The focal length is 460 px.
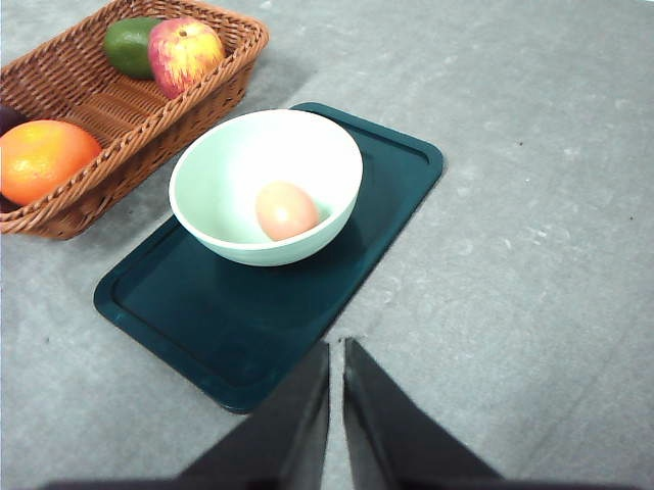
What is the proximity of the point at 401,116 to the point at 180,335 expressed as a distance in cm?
27.7

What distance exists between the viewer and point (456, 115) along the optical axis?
433mm

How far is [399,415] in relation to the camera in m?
0.084

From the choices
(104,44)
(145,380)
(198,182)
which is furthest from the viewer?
(104,44)

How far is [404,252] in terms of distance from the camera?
347 millimetres

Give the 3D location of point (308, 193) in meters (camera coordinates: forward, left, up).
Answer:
(0.370, 0.022, 0.040)

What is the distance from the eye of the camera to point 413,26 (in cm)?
53.1

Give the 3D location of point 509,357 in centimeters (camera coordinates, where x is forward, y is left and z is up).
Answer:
(29.4, -11.0, -7.2)

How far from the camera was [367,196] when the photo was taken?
37.9cm

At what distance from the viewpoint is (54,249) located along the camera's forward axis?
0.374 meters

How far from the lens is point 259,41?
1.392 feet

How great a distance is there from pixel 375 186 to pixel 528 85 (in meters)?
0.200

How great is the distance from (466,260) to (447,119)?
15.8cm

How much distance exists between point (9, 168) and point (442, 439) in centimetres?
37.5

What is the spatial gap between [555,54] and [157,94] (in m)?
0.409

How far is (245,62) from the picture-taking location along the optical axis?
1.363 ft

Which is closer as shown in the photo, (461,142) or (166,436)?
(166,436)

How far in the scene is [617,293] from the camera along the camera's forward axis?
314 millimetres

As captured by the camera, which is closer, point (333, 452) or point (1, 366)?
point (333, 452)

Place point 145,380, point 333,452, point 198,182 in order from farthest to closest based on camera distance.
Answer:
point 198,182 > point 145,380 > point 333,452

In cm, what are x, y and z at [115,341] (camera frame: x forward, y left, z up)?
(32.1, 15.2, -6.8)

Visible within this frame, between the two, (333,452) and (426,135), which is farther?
(426,135)

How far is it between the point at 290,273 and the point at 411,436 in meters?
0.266
